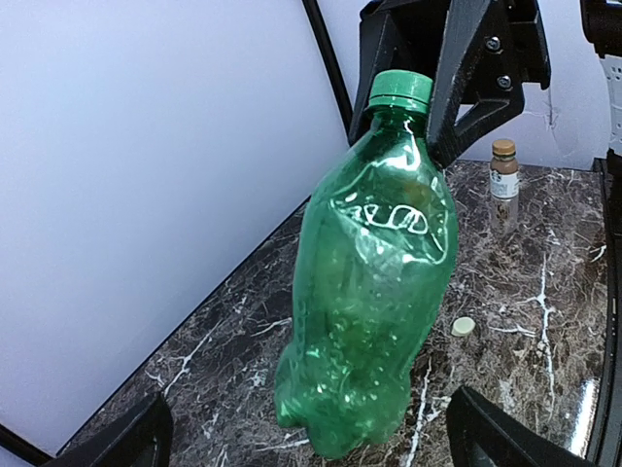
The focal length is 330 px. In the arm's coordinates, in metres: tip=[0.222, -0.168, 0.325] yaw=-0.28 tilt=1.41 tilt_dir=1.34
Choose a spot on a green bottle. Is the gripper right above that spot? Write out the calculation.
Green bottle: at (379, 247)
Where the gripper would land: (339, 447)
Offset right in the image ≈ 0.032 m
Offset up in the image ≈ 0.041 m
Image right, in the arm's axes = (cos(yaw), sin(yaw)) = (cos(-0.28), sin(-0.28)) = (0.961, -0.276)
Image up, in the arm's axes = (-sin(yaw), cos(yaw)) = (0.276, 0.961)
Move = offset right × image right + offset up × image up = 0.032 × (0.961, -0.276) + 0.041 × (0.276, 0.961) = (0.042, 0.031) m
Target = tip + move = (0.222, -0.168) + (0.042, 0.031) = (0.264, -0.137) m
Length of the move = √(0.042² + 0.031²) = 0.052 m
Lined up (within 0.02 m)? 0.052 ≥ 0.02, so no
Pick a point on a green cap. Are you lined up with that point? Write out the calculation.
Green cap: at (406, 89)
Where the gripper would land: (339, 447)
Offset right in the image ≈ 0.059 m
Offset up in the image ≈ 0.079 m
Image right, in the arm's axes = (cos(yaw), sin(yaw)) = (cos(-0.28), sin(-0.28)) = (0.961, -0.276)
Image up, in the arm's axes = (-sin(yaw), cos(yaw)) = (0.276, 0.961)
Move = offset right × image right + offset up × image up = 0.059 × (0.961, -0.276) + 0.079 × (0.276, 0.961) = (0.079, 0.060) m
Target = tip + move = (0.222, -0.168) + (0.079, 0.060) = (0.301, -0.108) m
Length of the move = √(0.079² + 0.060²) = 0.099 m
Lined up (within 0.02 m)? 0.099 ≥ 0.02, so no
